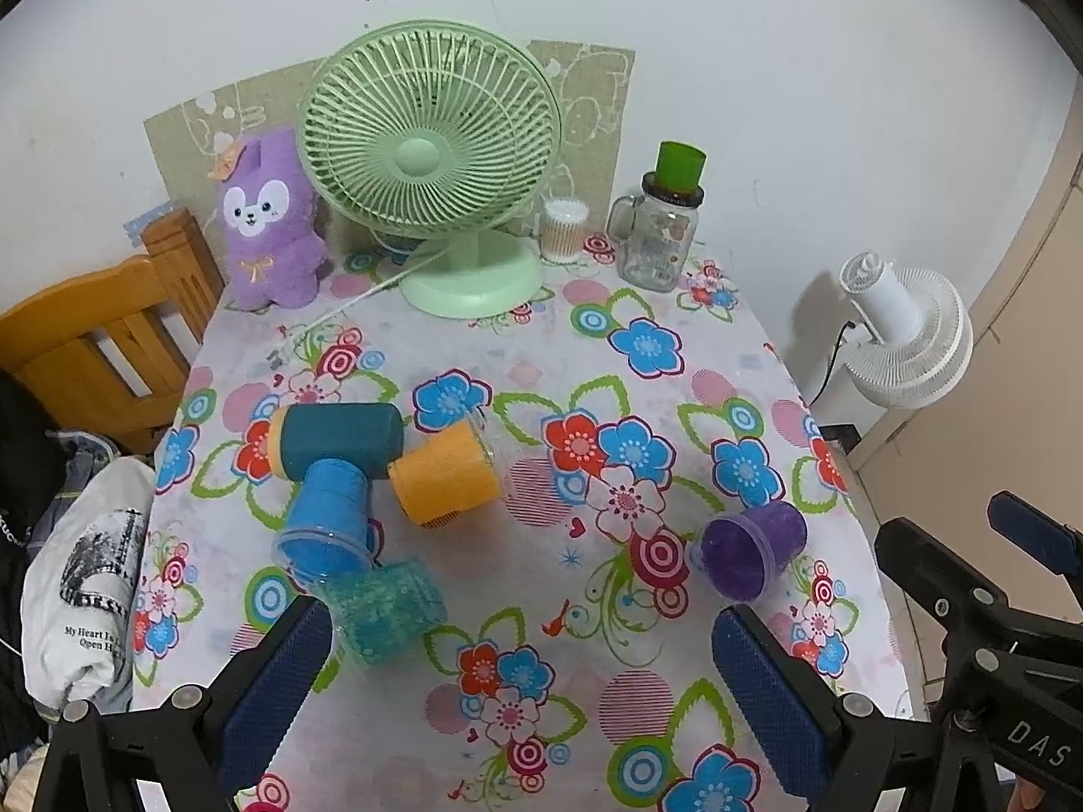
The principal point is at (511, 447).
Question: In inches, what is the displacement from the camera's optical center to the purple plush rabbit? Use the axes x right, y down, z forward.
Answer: (-11.0, -10.7, 16.0)

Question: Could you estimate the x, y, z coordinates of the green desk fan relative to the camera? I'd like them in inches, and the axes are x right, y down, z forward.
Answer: (-2.5, -9.1, 11.4)

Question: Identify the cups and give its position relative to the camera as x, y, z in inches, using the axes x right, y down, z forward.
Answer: (-2.1, 0.2, 12.7)

